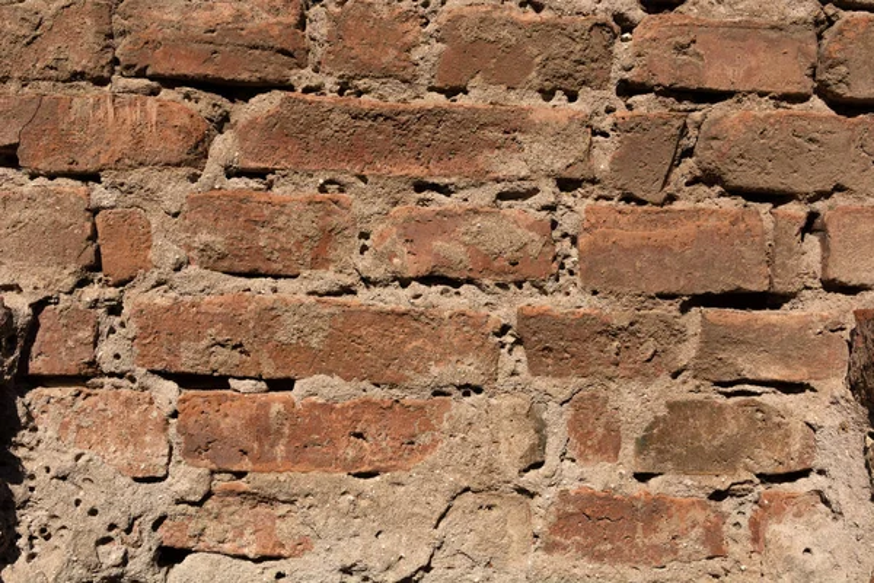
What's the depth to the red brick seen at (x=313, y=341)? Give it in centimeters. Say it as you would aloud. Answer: Ninety-five centimetres
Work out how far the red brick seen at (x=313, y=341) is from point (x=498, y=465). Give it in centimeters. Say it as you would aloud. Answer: Sixteen centimetres
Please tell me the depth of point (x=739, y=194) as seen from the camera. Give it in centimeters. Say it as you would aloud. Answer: Ninety-five centimetres
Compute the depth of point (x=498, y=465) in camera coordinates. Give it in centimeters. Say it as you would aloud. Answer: Ninety-five centimetres
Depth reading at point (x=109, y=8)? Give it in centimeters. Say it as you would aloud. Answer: Ninety-four centimetres
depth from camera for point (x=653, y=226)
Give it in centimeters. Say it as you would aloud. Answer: Ninety-five centimetres
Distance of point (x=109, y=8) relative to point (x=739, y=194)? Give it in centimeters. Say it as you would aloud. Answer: Forty-eight centimetres
